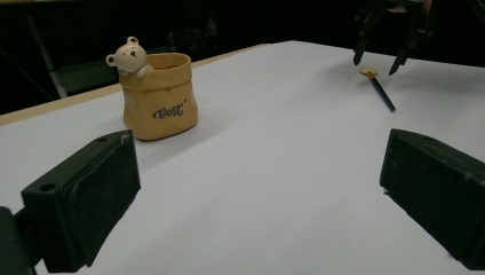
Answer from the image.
Does the pot measure less than 50 millimetres from side to side? Return a boolean.

false

What's nearer the camera in this picture, the pot or the brush? Tell me briefly.

Should be the pot.

